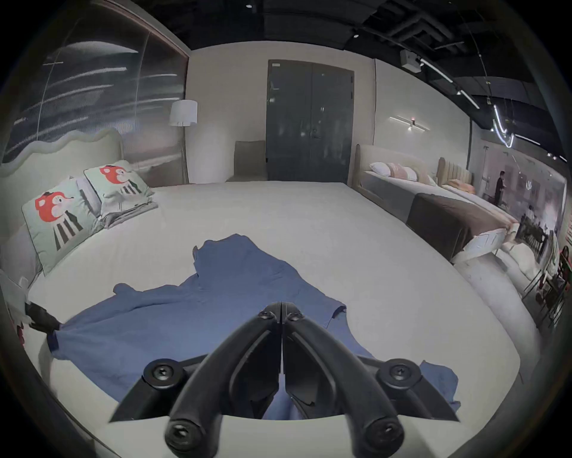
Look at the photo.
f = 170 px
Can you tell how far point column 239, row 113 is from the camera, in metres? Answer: 2.18 m
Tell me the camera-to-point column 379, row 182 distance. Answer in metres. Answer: 2.08 m
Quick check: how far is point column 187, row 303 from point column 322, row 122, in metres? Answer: 2.91 m
